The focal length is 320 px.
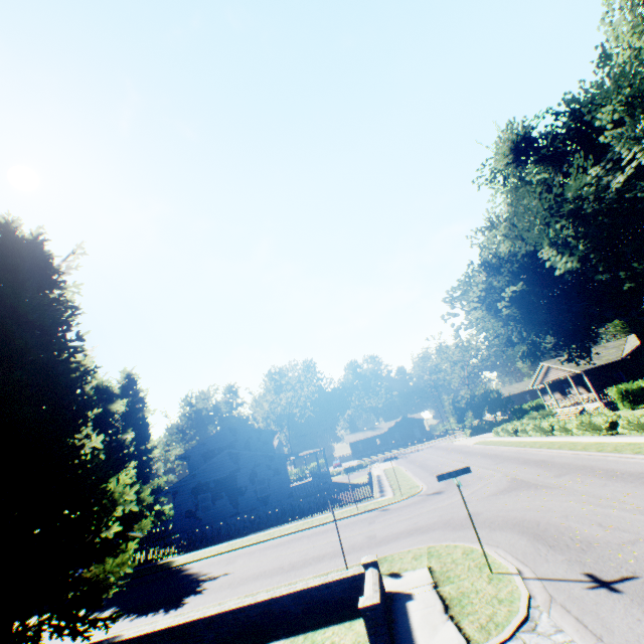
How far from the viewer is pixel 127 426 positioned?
49906 millimetres

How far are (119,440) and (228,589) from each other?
789 inches

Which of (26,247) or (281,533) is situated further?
(281,533)

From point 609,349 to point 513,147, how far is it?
27952 mm

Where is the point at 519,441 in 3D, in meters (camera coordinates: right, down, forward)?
(18.29, 11.03, 29.78)

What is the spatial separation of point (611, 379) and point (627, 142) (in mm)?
31392

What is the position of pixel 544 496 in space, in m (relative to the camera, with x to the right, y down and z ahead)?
(9.07, 7.11, 13.11)

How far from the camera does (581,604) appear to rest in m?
6.31

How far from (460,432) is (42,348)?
7179 centimetres

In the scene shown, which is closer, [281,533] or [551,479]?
[551,479]

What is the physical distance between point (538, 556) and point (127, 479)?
1270 centimetres

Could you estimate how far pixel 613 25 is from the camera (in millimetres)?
16516

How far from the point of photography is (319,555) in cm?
1410

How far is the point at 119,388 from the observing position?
52219mm

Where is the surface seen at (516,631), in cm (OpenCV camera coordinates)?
(366, 582, 605)

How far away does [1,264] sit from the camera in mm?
11562

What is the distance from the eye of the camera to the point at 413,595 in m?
8.34

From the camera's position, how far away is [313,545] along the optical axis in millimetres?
15930

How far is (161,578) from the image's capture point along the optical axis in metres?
18.6

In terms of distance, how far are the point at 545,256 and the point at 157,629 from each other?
74.4 feet

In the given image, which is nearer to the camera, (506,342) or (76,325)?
(76,325)

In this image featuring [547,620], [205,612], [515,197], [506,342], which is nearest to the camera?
[547,620]

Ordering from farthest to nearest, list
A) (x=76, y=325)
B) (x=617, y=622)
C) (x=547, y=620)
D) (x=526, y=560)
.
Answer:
(x=76, y=325), (x=526, y=560), (x=547, y=620), (x=617, y=622)
